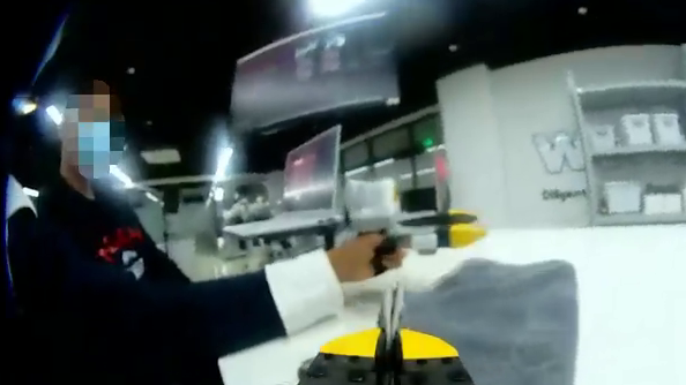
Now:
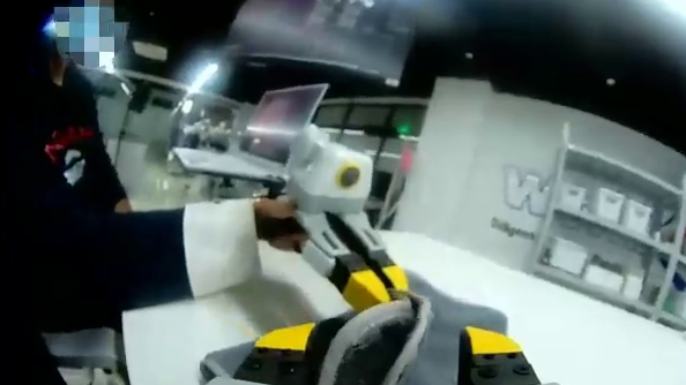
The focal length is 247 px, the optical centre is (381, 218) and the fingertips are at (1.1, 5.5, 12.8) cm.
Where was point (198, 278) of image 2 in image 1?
[289, 317]
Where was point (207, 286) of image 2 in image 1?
[298, 322]
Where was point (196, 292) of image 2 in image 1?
[289, 328]
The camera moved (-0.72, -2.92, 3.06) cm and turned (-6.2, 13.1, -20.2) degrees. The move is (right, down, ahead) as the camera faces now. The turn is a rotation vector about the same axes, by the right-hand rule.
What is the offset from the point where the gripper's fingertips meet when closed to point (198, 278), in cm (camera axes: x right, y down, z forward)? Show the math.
Same point in image 1: (289, 317)
Lens distortion: too large to triangulate
Depth ≈ 19.5 cm
Right of the camera ≈ -18.7 cm
Down from the camera ≈ 6.2 cm
From the fingertips = (right, down, depth) - fingertips = (-18.7, 6.2, 19.5) - (1.1, 5.5, 12.8) = (-19.8, 0.7, 6.7) cm
Is that point where the fingertips would close? no
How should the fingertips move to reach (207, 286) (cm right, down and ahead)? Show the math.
Same point in image 1: (298, 322)
Lens distortion: too large to triangulate
Depth ≈ 20.4 cm
Right of the camera ≈ -18.2 cm
Down from the camera ≈ 7.2 cm
From the fingertips = (right, down, depth) - fingertips = (-18.2, 7.2, 20.4) - (1.1, 5.5, 12.8) = (-19.3, 1.7, 7.6) cm
Is that point where the fingertips would close? no
